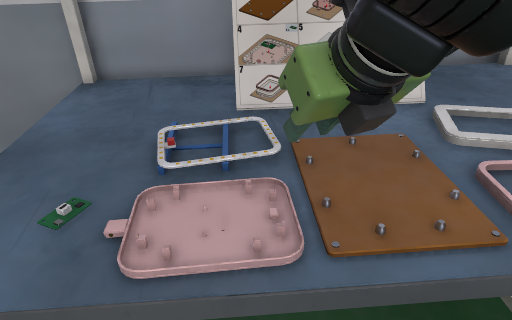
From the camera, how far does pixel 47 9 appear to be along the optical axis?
90.3 cm

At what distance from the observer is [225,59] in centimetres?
99.9

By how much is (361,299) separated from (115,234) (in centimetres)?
29.2

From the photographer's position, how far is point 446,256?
0.386m

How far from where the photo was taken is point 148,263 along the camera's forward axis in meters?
0.382

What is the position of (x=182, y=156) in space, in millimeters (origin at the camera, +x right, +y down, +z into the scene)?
(-126, -6, 594)

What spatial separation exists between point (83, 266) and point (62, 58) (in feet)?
2.583

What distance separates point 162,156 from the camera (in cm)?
55.5

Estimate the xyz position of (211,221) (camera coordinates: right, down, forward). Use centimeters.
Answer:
(-5.6, 7.8, 44.0)

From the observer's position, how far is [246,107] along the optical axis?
0.761m

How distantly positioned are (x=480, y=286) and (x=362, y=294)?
0.127 meters

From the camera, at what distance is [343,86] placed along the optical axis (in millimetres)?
259

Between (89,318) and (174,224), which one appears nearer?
(89,318)

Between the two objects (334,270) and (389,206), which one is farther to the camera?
(389,206)

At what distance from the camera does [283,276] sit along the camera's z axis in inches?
14.45

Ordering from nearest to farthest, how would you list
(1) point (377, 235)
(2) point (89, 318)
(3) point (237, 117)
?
(2) point (89, 318)
(1) point (377, 235)
(3) point (237, 117)

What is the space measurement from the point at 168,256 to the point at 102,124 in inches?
17.33

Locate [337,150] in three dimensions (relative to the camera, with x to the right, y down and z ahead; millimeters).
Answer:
(137, -16, 583)

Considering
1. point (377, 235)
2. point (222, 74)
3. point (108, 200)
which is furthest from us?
point (222, 74)

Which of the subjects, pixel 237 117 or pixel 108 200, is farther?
pixel 237 117

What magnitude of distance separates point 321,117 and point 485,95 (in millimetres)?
710

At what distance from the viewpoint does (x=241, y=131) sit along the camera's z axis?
2.208 ft

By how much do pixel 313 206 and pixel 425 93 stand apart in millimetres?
544
